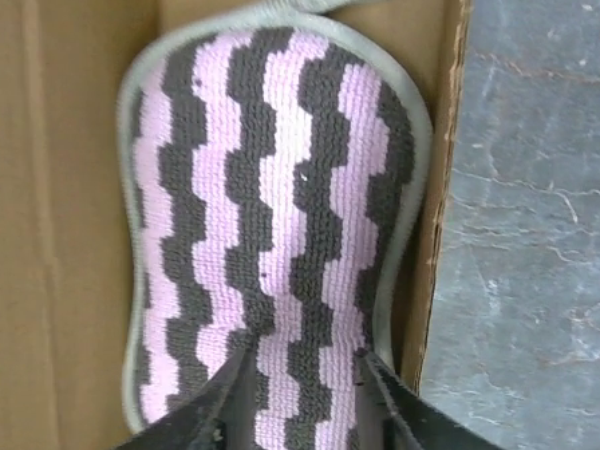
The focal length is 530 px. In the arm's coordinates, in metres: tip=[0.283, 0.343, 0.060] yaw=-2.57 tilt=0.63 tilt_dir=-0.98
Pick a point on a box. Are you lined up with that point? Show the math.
Box: pixel (10, 252)
Where the gripper would land if lowered vertically: (305, 345)
Error right in the picture ~ -0.077 m
Error up in the picture ~ 0.034 m
Picture right, in the arm's axes = (cos(yaw), sin(yaw)) = (cos(-2.57), sin(-2.57)) = (-0.841, -0.541)
Picture up, in the arm's axes = (-sin(yaw), cos(yaw)) = (0.541, -0.841)
Move = error right * picture right + error up * picture up = -0.077 * (-0.841, -0.541) + 0.034 * (0.541, -0.841) = (0.083, 0.013) m
New position = tip + move = (0.283, 0.343) + (0.083, 0.013) = (0.366, 0.356) m
Distance to move = sqrt(0.083**2 + 0.013**2) = 0.084 m
Lined up (within 0.02 m)? 0.084 >= 0.02, so no
